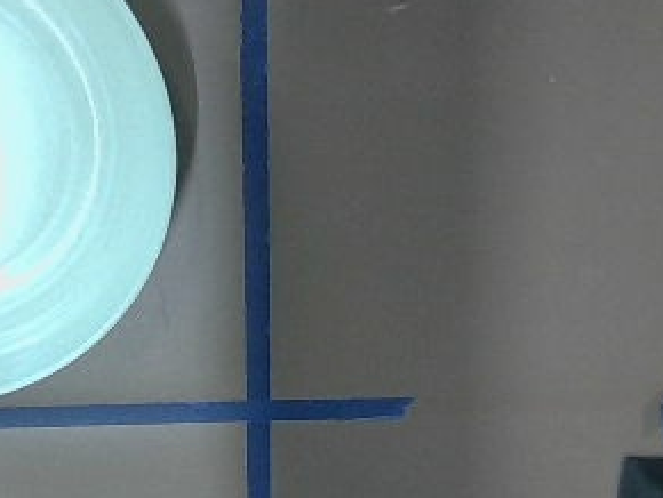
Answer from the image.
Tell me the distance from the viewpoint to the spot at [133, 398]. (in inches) 16.9 in
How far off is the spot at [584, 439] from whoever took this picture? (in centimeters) 45.8 cm
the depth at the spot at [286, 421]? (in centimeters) 44.1 cm
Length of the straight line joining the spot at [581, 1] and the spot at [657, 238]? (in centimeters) 9.9 cm
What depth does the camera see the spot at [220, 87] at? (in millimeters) 382 mm
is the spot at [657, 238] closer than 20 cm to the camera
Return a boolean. False
